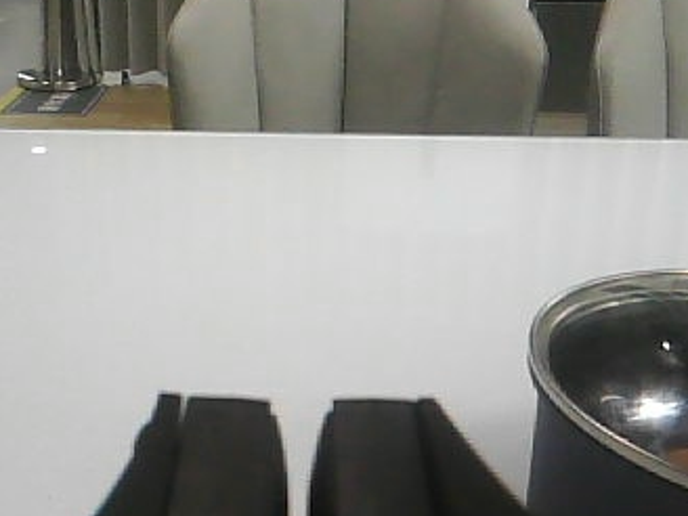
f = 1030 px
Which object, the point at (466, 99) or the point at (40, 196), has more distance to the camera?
point at (466, 99)

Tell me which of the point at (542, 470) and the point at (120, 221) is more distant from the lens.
point at (120, 221)

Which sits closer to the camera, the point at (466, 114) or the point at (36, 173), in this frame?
point at (36, 173)

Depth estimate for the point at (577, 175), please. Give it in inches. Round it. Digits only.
32

